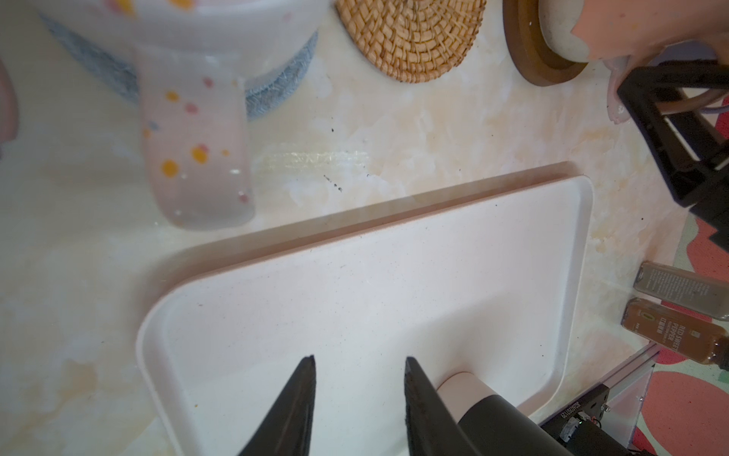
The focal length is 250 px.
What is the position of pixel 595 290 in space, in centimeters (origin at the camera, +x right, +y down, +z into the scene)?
(31.0, 8.3, 33.5)

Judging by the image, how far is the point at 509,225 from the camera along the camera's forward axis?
9.01 inches

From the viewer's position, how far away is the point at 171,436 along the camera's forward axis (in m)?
0.138

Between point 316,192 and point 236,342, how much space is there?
96 millimetres

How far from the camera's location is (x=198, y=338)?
14.2 cm

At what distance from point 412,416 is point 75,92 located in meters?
0.170

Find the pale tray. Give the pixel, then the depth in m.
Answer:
[355,276], 0.175 m

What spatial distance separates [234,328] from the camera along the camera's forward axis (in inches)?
5.87

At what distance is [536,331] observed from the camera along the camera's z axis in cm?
29.2

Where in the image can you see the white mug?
(190, 24)

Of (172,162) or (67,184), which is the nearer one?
(172,162)

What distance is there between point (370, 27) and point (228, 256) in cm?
14.0

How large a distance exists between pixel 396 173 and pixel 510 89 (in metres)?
0.114

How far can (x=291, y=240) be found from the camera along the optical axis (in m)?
0.154

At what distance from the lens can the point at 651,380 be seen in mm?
531

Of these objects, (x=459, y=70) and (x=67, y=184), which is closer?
(x=67, y=184)

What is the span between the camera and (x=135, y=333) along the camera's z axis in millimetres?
132

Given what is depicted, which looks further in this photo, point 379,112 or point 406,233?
point 406,233

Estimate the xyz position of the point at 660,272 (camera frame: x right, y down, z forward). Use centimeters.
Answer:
(42.9, 6.5, 36.3)

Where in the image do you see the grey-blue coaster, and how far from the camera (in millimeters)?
(275, 83), 126 millimeters

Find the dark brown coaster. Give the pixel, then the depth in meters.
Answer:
(528, 59), 0.184 meters
